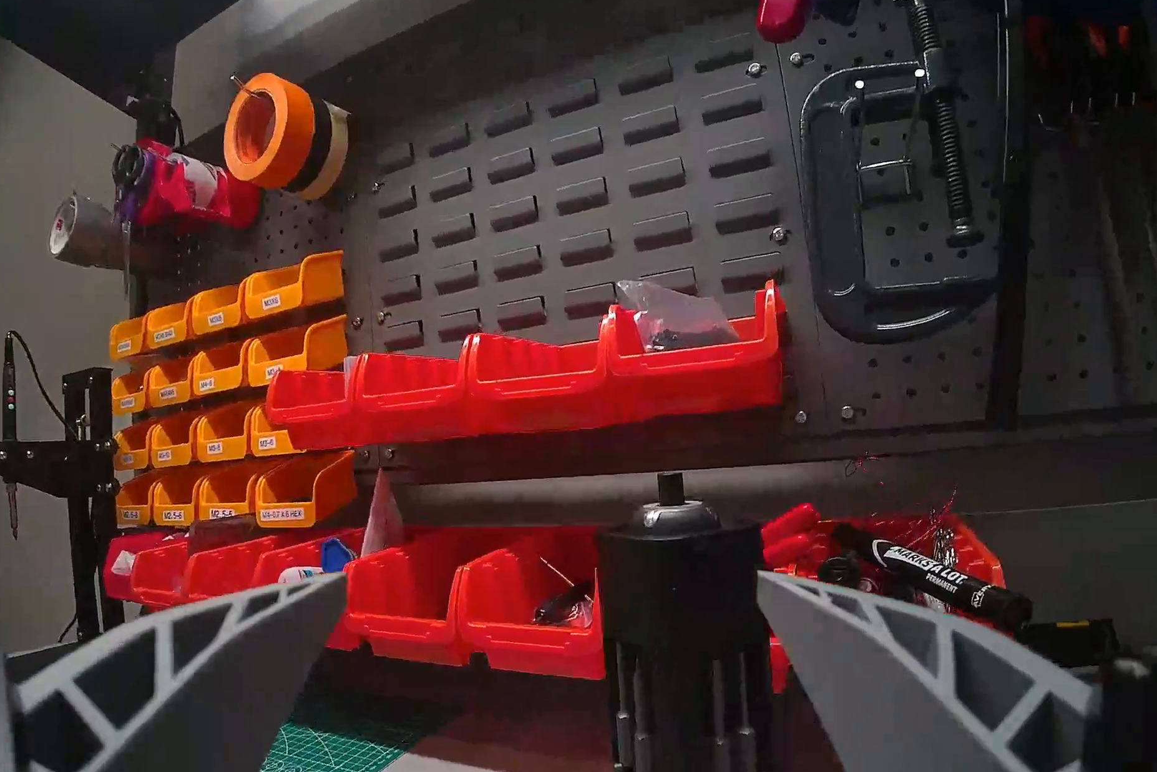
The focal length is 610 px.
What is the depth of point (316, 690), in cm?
58.9
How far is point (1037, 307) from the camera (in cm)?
40.9
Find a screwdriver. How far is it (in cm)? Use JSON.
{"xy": [695, 756], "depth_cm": 20.4}
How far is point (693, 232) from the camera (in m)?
0.52
